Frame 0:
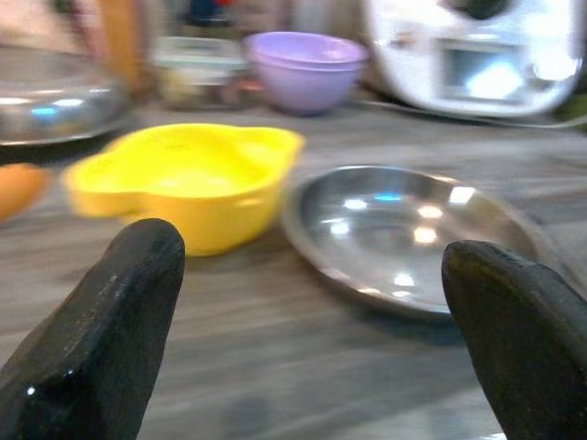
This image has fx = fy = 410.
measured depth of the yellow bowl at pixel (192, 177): 27.6cm
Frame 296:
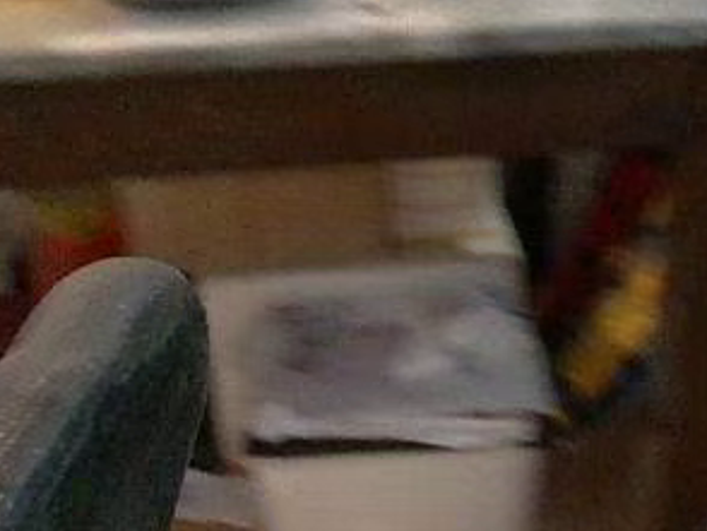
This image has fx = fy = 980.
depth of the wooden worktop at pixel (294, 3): 61.5cm
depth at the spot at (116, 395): 7.8cm
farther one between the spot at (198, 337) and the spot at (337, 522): the spot at (337, 522)
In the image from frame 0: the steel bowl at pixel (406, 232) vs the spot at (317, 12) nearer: the steel bowl at pixel (406, 232)
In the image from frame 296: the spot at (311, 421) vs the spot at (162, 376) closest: the spot at (162, 376)
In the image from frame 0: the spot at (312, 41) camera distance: 53.6cm
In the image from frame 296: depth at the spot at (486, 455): 99.5cm
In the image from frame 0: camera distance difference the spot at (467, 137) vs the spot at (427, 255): 23.0cm
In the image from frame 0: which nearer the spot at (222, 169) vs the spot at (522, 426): the spot at (522, 426)
